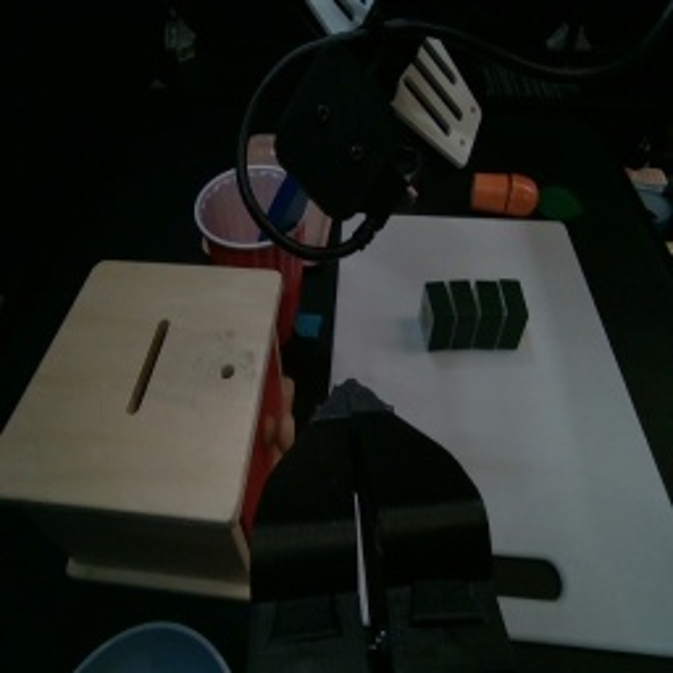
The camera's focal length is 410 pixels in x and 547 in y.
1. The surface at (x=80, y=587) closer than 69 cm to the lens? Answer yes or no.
Yes.
